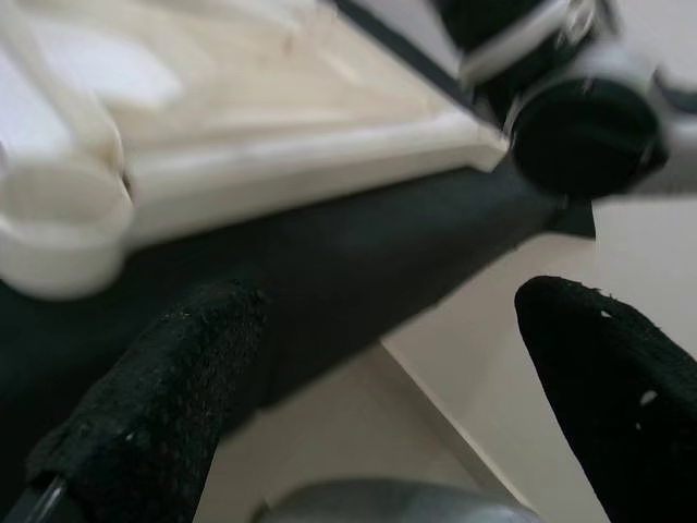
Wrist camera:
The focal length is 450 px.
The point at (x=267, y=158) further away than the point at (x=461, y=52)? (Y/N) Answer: Y
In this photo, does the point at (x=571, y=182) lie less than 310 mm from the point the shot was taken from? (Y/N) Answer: Y
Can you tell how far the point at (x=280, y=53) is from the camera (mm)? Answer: 416
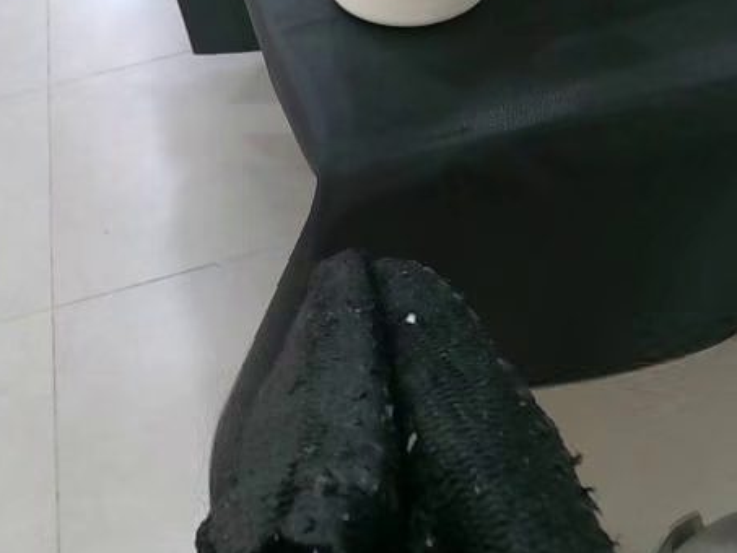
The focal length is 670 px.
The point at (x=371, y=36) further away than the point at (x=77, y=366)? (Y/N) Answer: N
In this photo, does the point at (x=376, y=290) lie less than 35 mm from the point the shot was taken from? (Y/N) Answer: N
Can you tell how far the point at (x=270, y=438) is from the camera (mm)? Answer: 64
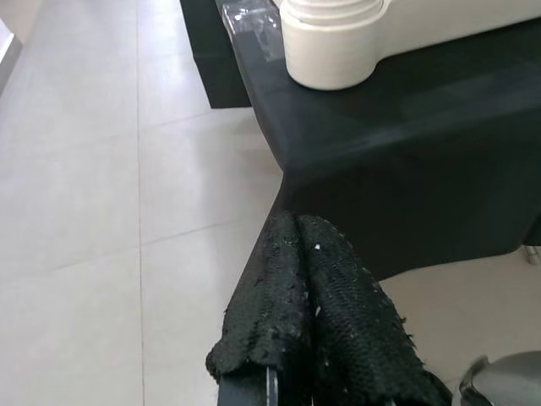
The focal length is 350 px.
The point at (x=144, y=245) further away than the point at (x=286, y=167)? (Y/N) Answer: Y
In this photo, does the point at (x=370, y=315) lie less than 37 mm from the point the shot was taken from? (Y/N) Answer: N
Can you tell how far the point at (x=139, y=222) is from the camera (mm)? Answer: 1077
